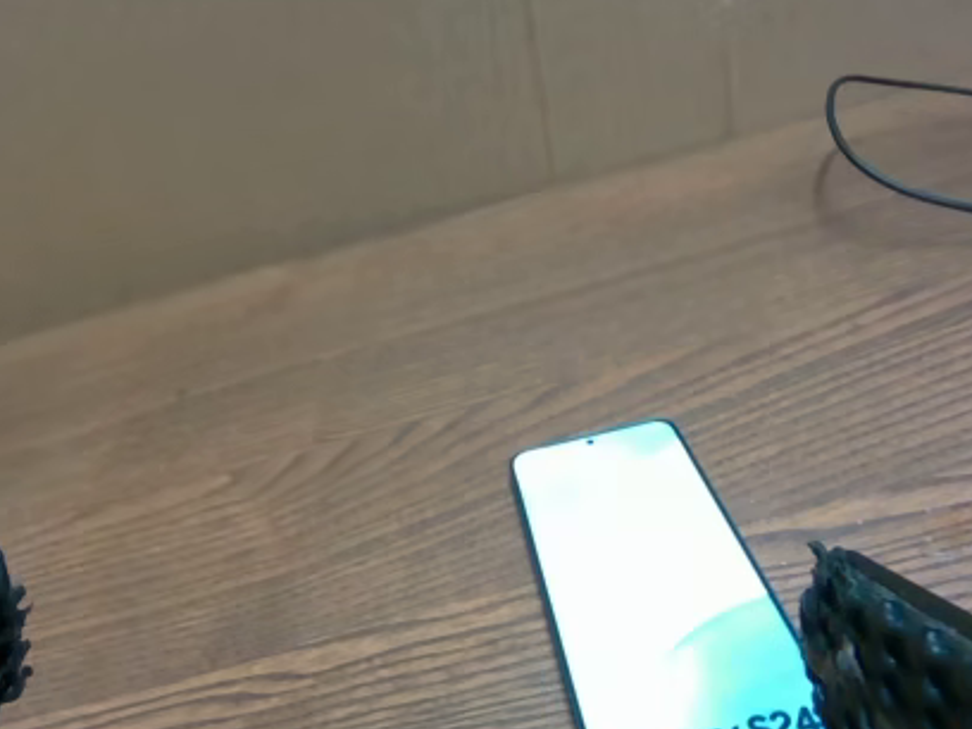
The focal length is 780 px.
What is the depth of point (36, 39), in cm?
56.0
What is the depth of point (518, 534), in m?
0.321
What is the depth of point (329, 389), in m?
0.452
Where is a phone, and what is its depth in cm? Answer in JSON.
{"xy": [670, 627], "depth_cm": 25.9}
